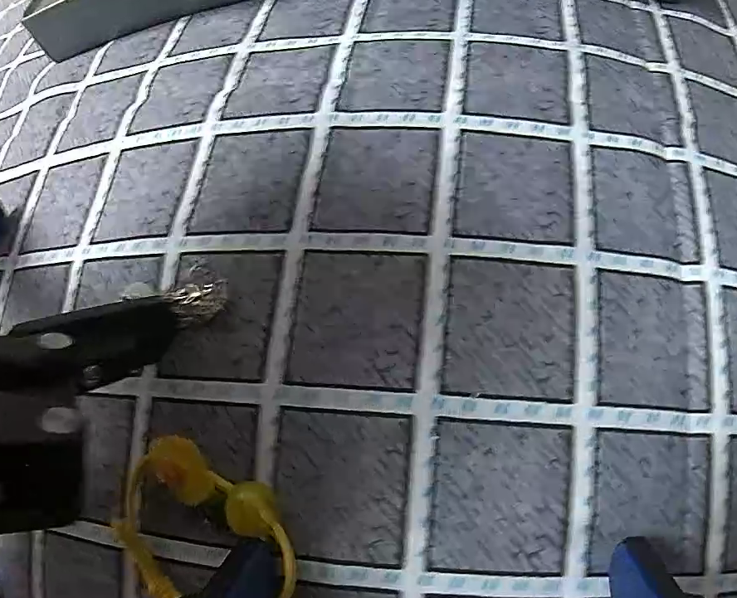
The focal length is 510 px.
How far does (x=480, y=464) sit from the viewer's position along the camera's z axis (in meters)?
0.118

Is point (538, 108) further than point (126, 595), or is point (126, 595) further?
point (538, 108)

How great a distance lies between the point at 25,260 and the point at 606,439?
0.670 ft

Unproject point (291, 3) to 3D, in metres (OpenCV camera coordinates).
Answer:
(-0.035, -0.125, 0.187)

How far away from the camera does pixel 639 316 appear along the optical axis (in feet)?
0.411

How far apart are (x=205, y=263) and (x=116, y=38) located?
0.148 metres

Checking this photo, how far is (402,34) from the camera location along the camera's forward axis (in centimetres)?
17.1

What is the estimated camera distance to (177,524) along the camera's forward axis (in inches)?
4.87

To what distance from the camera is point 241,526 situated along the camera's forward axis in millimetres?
118

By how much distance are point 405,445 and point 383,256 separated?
0.168 feet

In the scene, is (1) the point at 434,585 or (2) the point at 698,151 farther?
(2) the point at 698,151

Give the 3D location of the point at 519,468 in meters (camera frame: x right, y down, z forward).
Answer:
(0.037, 0.041, 0.116)

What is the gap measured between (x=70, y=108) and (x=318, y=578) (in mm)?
212

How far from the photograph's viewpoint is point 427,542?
113mm

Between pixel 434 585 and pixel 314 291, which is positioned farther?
pixel 314 291

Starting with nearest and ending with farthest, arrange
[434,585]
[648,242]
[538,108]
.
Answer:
[434,585]
[648,242]
[538,108]

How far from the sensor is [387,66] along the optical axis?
166 millimetres

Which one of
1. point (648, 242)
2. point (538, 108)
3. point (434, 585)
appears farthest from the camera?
point (538, 108)

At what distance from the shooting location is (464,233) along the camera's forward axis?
14.0 cm

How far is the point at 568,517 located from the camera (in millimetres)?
110

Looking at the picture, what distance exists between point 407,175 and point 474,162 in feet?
0.066

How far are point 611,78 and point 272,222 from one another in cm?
12.4

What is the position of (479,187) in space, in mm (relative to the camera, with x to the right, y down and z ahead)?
(31, -33, 144)
